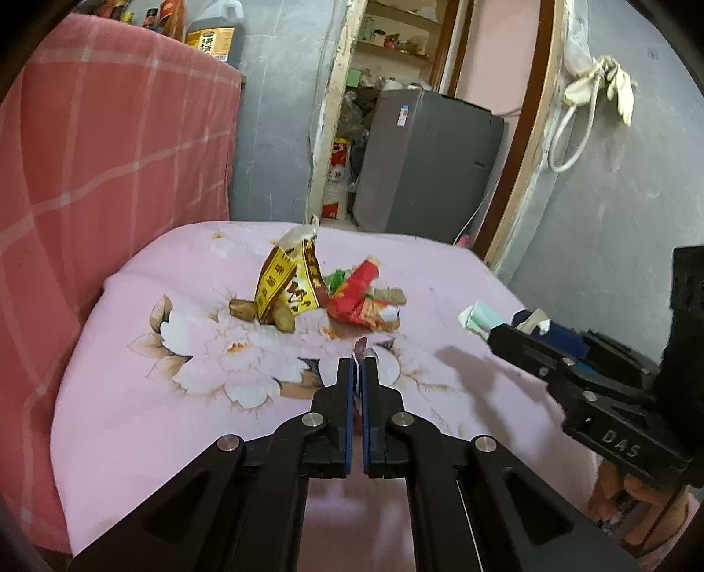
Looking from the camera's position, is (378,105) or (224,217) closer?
(224,217)

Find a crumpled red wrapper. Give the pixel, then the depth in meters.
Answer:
[356,299], 0.187 meters

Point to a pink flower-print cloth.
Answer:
(185,396)

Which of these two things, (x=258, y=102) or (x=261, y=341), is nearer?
(x=261, y=341)

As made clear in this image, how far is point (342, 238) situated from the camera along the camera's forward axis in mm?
327

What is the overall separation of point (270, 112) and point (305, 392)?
25.71 inches

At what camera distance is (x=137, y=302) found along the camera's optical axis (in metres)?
0.161

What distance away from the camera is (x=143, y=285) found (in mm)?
177

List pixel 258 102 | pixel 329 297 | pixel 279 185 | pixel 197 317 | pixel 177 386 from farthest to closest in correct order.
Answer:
pixel 279 185
pixel 258 102
pixel 329 297
pixel 197 317
pixel 177 386

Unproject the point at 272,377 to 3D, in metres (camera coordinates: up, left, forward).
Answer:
(-0.048, 0.048, 0.151)

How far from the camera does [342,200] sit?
5.252 feet

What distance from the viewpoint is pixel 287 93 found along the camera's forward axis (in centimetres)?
50.1

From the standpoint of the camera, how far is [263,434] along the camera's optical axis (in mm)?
120

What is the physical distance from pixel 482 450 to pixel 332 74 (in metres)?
0.737

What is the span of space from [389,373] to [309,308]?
0.080 metres

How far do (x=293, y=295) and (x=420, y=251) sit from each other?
0.659 ft

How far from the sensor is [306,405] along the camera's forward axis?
0.141 m

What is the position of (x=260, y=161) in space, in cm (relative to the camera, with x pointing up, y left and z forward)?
(34.6, 23.8, 59.8)

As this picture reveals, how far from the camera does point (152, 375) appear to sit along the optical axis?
0.408 feet
